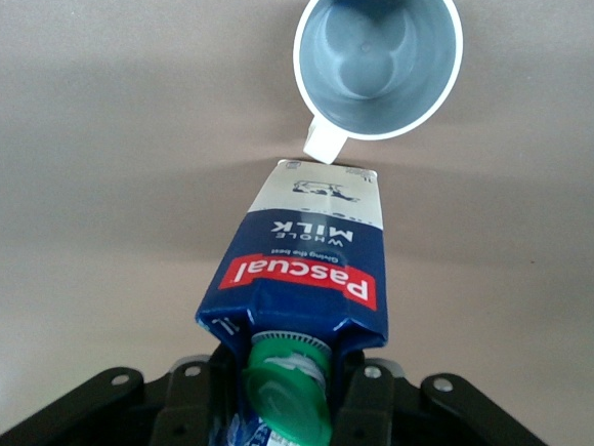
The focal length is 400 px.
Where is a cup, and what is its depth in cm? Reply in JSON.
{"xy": [379, 40], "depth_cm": 27.4}
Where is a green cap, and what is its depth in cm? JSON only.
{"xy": [286, 374], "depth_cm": 11.6}
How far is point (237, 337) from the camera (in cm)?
13.8
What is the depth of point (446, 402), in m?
0.102
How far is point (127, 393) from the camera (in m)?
0.105
